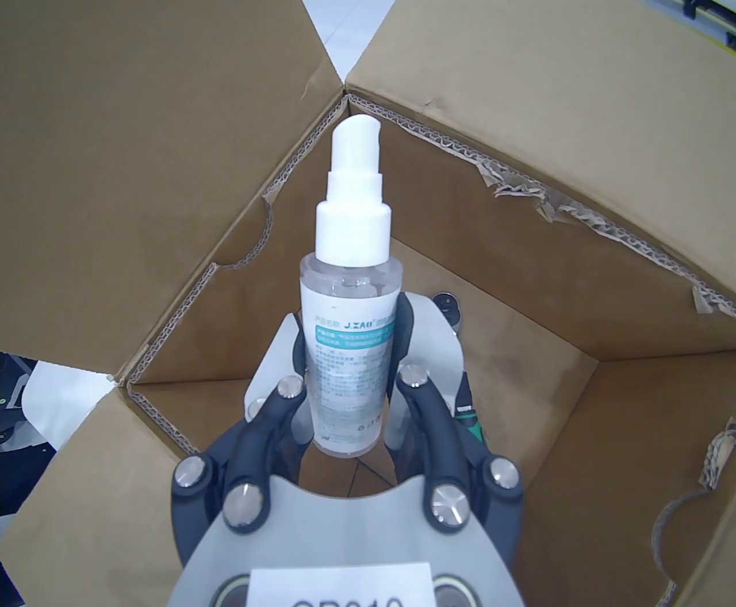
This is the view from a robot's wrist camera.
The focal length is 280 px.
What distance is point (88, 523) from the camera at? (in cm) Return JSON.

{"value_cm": 12.8}

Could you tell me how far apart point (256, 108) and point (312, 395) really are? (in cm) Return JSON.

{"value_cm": 14.8}

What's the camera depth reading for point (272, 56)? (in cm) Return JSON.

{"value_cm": 13.4}

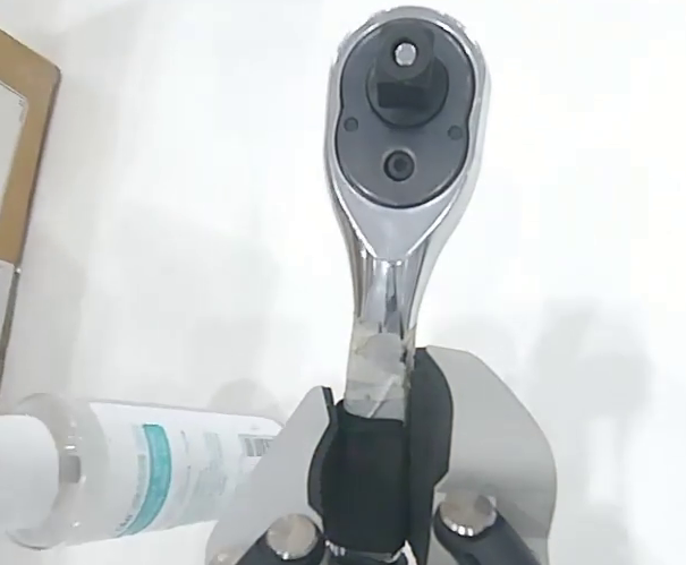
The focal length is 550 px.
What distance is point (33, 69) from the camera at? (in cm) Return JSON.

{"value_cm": 31.7}

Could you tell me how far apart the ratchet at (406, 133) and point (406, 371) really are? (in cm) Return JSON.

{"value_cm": 4.6}

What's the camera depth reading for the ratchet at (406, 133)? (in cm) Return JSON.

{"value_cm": 10.5}

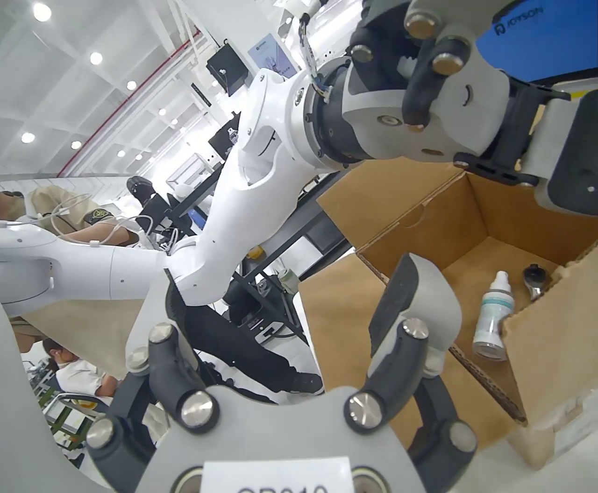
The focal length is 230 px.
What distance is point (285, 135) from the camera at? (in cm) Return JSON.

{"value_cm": 17.9}

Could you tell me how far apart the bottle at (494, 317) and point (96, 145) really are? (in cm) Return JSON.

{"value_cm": 641.7}

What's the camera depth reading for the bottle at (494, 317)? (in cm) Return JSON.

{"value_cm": 29.2}

